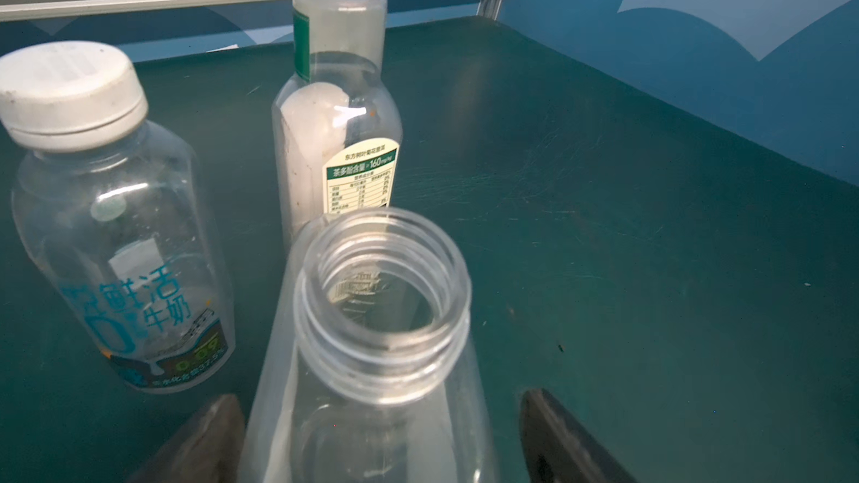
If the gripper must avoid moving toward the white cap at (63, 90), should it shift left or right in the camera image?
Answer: right
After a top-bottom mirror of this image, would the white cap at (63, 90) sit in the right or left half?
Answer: left
